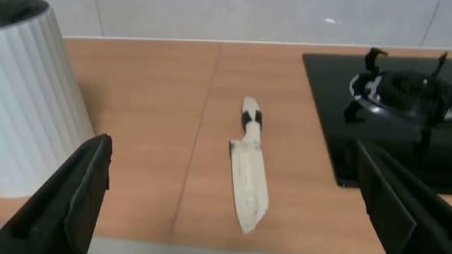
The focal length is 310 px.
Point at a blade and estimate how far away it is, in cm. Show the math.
Position in the image: (246, 152)
Edge pixels: (233, 187), (266, 183)
Size in pixels = sqrt((266 - 233)^2 + (187 - 183)^2) = 33 px
True size: about 4.2 cm
Depth = focal length * true size / size in pixels = 310 * 4.2 / 33 = 39.5 cm
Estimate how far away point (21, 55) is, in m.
0.31
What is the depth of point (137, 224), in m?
0.36
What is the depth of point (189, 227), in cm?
35.3
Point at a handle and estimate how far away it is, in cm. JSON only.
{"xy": [250, 108], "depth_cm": 49.1}
